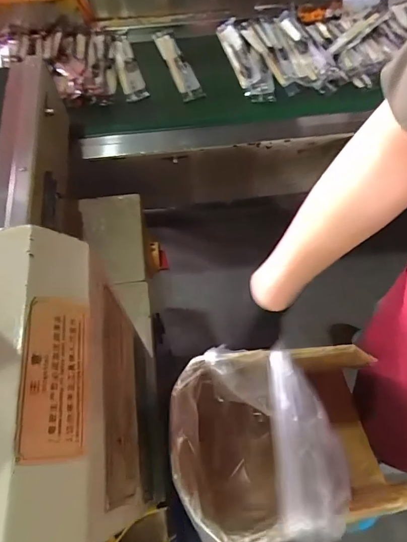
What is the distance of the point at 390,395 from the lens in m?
0.554

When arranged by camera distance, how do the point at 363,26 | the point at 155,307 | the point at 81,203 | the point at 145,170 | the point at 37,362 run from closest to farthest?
the point at 37,362
the point at 81,203
the point at 145,170
the point at 363,26
the point at 155,307

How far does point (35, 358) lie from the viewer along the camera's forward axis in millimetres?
233

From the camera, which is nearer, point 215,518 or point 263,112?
point 215,518

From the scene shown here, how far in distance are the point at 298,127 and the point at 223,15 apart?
41.7 cm

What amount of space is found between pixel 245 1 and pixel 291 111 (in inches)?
16.06

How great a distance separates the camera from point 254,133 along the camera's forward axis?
85.3 cm

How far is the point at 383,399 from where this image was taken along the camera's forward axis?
0.566 metres

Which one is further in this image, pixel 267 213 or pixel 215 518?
pixel 267 213

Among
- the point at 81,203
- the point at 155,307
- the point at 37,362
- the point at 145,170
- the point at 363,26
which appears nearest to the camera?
the point at 37,362

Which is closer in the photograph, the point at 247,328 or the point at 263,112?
the point at 263,112

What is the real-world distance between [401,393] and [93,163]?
0.743m

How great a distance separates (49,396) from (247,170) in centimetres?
78.5

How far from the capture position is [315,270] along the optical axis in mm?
383

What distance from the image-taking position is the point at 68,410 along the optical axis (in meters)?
0.235

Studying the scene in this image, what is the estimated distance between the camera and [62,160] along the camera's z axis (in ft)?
2.278

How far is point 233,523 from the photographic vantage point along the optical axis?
0.558m

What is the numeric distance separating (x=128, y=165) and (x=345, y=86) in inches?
22.12

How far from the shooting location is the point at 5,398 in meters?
0.217

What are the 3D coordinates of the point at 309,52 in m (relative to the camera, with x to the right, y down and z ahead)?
(0.263, -0.540, 0.941)

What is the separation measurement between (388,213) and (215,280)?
39.44 inches

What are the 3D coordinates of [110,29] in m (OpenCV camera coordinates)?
(-0.240, -0.627, 0.993)

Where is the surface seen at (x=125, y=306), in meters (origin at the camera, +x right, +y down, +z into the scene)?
(-0.136, 0.062, 0.672)
